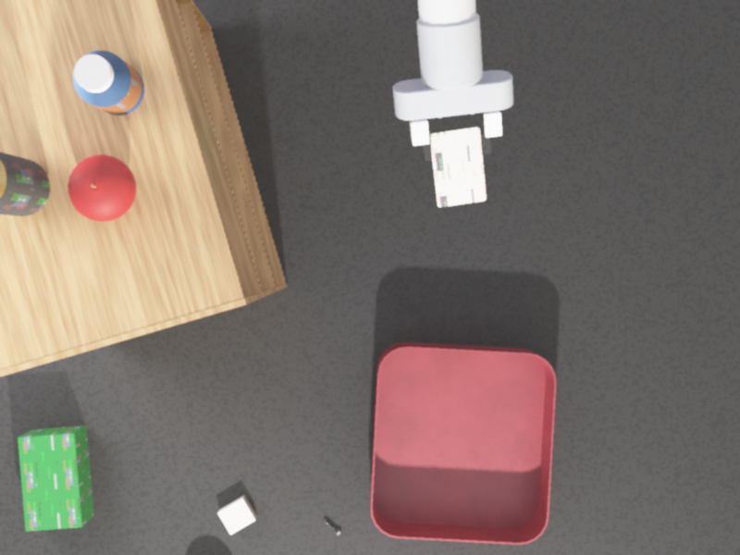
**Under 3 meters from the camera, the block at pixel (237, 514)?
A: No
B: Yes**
B

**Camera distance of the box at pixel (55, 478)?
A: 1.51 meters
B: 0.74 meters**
A

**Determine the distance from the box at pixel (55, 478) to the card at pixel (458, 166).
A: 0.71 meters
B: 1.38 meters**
A

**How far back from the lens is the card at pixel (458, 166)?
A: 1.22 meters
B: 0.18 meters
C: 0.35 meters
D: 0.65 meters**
A

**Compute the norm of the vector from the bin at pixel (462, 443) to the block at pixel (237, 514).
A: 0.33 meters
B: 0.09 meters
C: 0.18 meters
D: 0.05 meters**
A

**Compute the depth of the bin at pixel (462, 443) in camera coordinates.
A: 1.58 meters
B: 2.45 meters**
A

